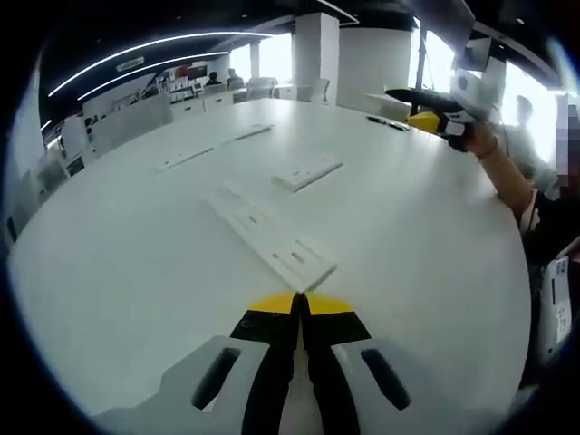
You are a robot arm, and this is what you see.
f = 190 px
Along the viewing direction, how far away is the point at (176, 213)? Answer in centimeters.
19.1 cm or so.
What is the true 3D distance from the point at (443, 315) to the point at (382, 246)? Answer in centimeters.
About 8.5 cm, straight-line.
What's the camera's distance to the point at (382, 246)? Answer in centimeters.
15.9 cm from the camera.
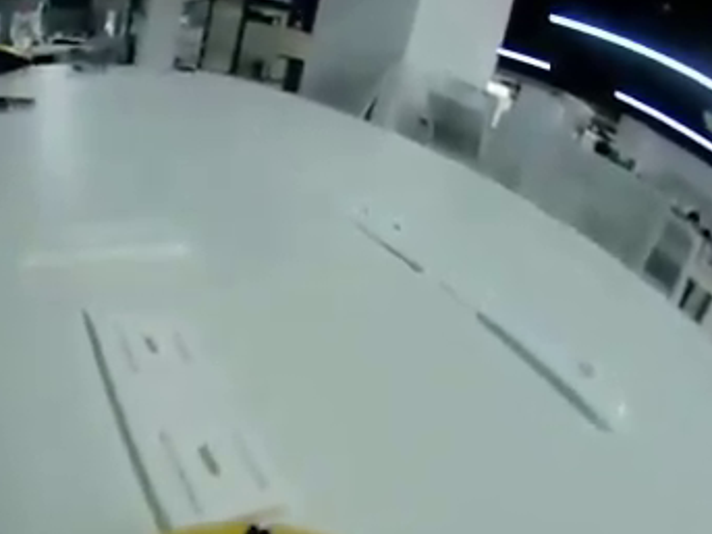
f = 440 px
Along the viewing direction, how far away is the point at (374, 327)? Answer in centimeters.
22.0 cm or so.
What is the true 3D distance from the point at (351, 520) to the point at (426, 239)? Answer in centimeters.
About 27.4 cm, straight-line.
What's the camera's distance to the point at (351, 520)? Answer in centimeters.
11.7 cm from the camera.
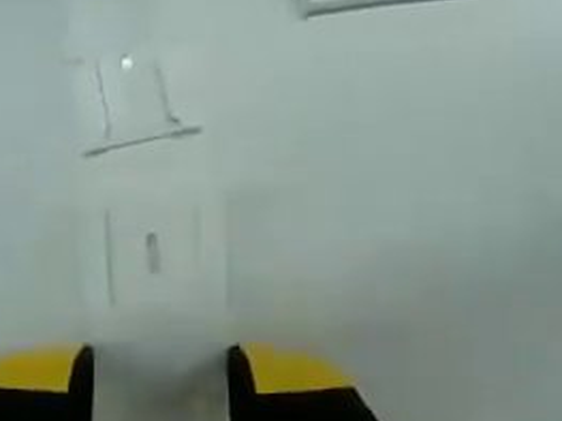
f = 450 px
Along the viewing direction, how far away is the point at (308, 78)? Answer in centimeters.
15.4 cm or so.
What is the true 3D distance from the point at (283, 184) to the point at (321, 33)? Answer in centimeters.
About 5.6 cm, straight-line.
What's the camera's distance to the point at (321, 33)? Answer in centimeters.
15.5 cm from the camera.
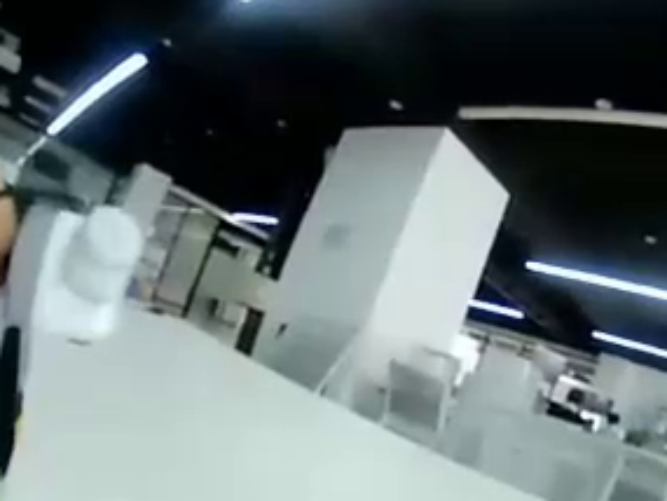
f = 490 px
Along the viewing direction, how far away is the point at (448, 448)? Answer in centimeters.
121.9 cm or so.
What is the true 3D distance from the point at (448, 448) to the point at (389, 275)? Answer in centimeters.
About 198.4 cm, straight-line.
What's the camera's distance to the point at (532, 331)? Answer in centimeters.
462.3 cm from the camera.
